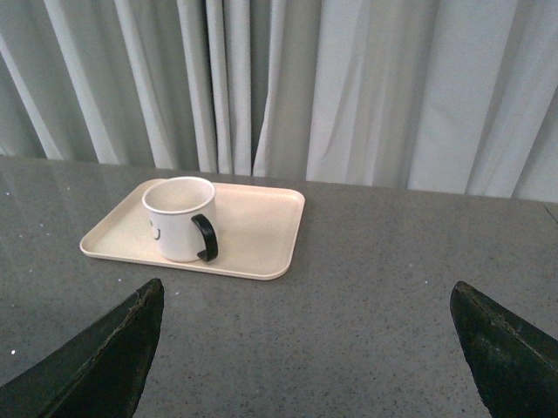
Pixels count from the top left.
Prompt: Tell me which of the spot at (x=536, y=257) and the spot at (x=490, y=313) is more distant from the lens. Return JSON.
Response: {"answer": "spot at (x=536, y=257)"}

Prompt: Which has the larger distance to the camera, the spot at (x=328, y=290) or the spot at (x=274, y=173)? Return JSON.
Response: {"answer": "spot at (x=274, y=173)"}

Prompt: Can you tell me which is farther away, the spot at (x=490, y=260) or the spot at (x=297, y=321)? Return JSON.
Response: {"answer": "spot at (x=490, y=260)"}

Prompt: In three-dimensional space, how far apart are the spot at (x=274, y=173) and the spot at (x=490, y=313) (m)? Return JSON.
Response: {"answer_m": 0.627}

Prompt: How far is the spot at (x=328, y=290) to the spot at (x=536, y=257) (m)? Return JSON.
Response: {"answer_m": 0.310}

